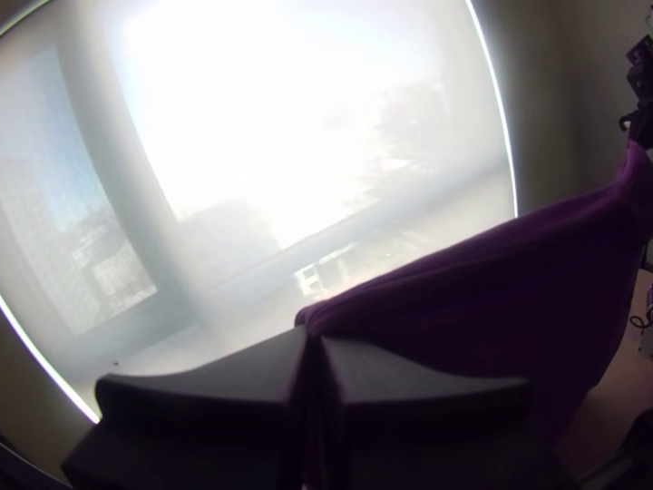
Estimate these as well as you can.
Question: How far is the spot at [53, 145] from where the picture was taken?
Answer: 20.8 inches

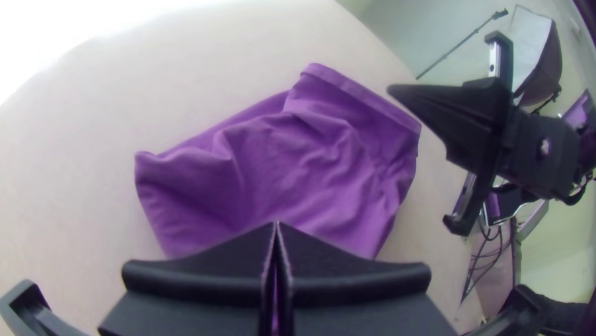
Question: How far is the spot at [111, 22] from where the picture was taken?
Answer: 7.2 inches

